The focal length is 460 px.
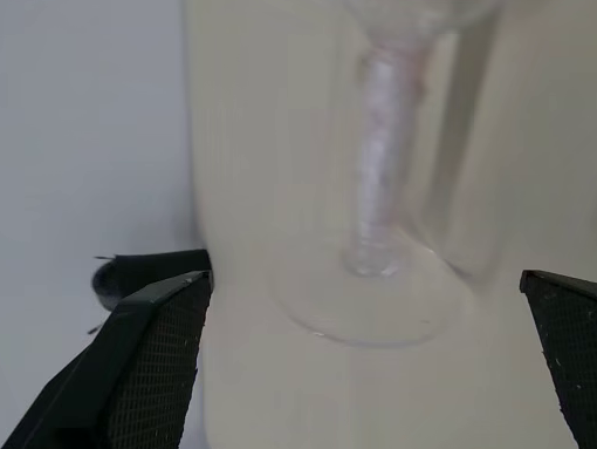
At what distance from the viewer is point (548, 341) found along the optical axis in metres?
0.091

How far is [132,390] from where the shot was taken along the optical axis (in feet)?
0.208

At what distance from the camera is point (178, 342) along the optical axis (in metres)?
0.082

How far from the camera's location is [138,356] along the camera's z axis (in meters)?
0.065

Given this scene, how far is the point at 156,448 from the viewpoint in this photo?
0.230ft

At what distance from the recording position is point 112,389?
6.0 cm

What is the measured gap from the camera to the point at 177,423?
79 mm
